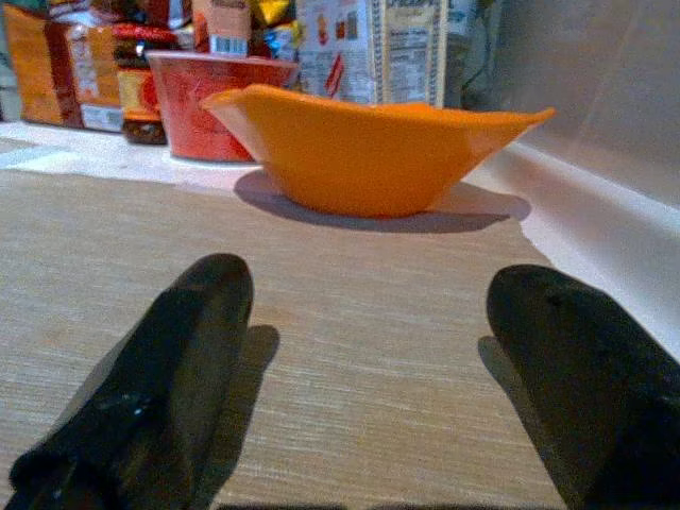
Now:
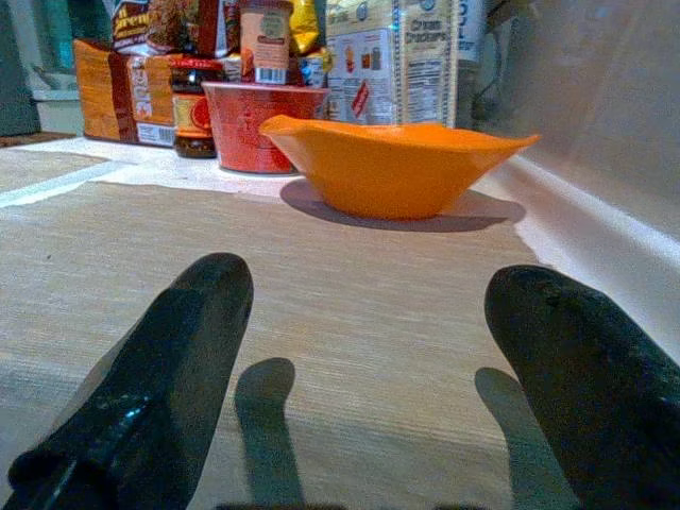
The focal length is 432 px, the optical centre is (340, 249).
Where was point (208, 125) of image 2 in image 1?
[157, 106]
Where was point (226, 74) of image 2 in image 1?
[181, 49]
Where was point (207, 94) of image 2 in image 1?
[152, 66]
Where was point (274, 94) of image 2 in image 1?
[232, 66]
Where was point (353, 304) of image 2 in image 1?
[306, 345]
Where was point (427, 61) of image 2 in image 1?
[412, 30]
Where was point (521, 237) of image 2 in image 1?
[525, 236]
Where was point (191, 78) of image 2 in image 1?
[138, 50]
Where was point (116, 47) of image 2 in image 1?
[52, 14]
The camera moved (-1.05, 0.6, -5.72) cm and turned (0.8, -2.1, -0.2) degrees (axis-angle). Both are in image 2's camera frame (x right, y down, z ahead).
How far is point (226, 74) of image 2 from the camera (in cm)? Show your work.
In image 1: (181, 49)
Lens distortion: small
Without the rotation = (181, 49) rotated by (-0.8, 2.1, 0.2) degrees = (200, 58)
Shift in x = 200 - 226 = -26 px
Pixels from centre = 200 - 340 = -140 px
Depth = (focal length × move right - pixels from centre × move ahead) / shift = (432 × (-1.05) - (-140) × (-5.72)) / (-26) = (-453.6 - 800.8) / (-26) = -1254.4 / (-26) = 48.2 cm
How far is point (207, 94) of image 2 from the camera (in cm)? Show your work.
In image 1: (152, 66)
Lens distortion: small
Without the rotation = (152, 66) rotated by (-0.8, 2.1, 0.2) degrees = (172, 75)
Shift in x = 172 - 207 = -35 px
Pixels from centre = 172 - 340 = -168 px
Depth = (focal length × move right - pixels from centre × move ahead) / shift = (432 × (-1.05) - (-168) × (-5.72)) / (-35) = (-453.6 - 960.96) / (-35) = -1414.56 / (-35) = 40.4 cm
